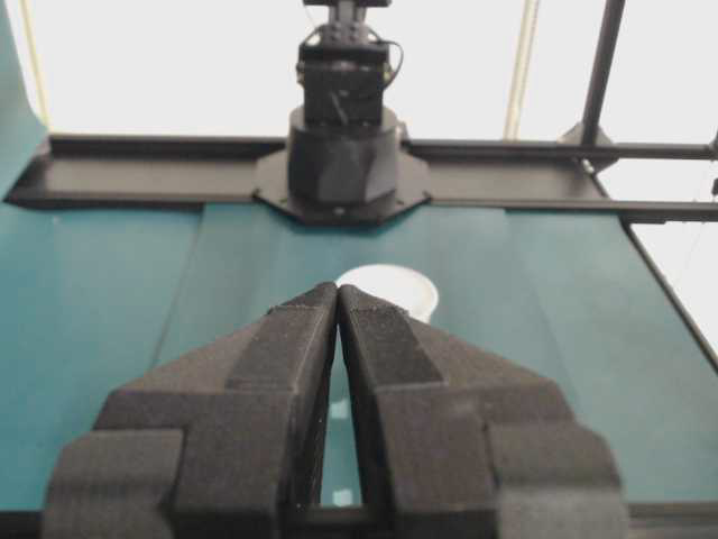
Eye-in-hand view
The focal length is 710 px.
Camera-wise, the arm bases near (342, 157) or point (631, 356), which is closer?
point (631, 356)
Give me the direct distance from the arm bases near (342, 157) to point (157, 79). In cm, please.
46.8
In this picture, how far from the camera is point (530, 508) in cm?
7.5
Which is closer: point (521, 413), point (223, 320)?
point (521, 413)
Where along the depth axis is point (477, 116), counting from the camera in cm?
110.8
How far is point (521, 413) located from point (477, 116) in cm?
106.6
